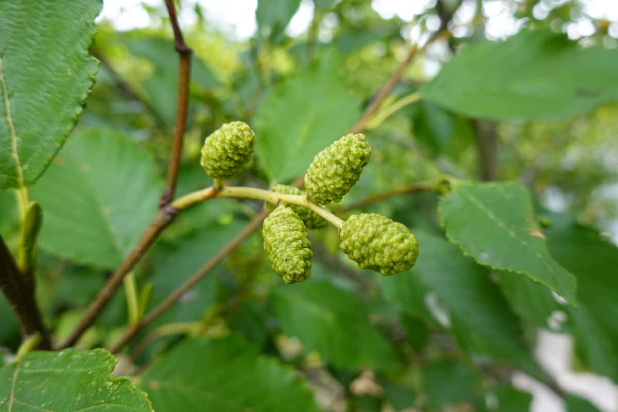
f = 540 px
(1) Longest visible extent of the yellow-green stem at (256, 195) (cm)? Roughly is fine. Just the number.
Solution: 3
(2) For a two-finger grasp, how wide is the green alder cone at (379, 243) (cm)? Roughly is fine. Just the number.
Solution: 1
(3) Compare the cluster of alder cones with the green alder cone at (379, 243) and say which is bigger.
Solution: cluster of alder cones
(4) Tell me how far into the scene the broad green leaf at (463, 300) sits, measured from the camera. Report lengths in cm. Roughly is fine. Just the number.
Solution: 19
